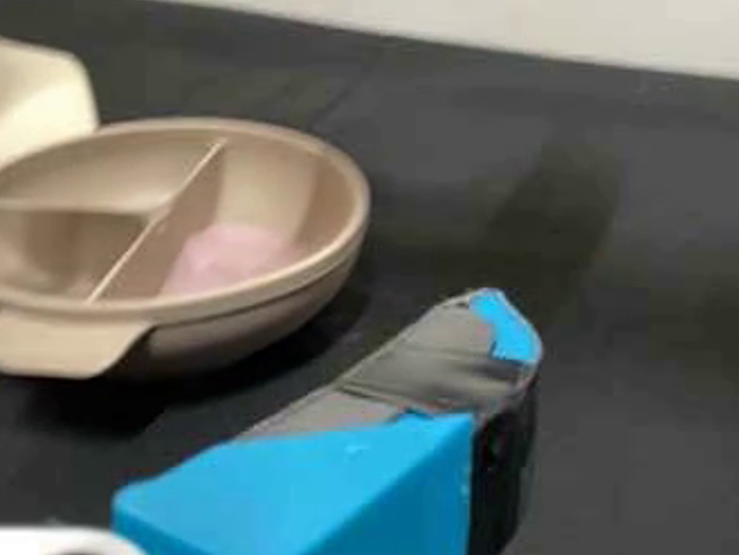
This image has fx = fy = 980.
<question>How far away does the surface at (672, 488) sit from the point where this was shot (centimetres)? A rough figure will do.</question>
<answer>Roughly 33cm</answer>
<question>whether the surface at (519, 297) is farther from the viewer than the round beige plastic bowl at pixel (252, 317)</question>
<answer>Yes</answer>
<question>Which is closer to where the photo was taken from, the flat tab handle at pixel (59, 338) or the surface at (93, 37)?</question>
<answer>The flat tab handle at pixel (59, 338)</answer>
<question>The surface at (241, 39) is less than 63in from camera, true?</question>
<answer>Yes</answer>
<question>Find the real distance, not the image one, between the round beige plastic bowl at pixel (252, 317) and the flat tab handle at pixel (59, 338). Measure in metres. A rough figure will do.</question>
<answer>Roughly 0.07m</answer>
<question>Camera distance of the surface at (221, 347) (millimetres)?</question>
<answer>Roughly 357mm</answer>
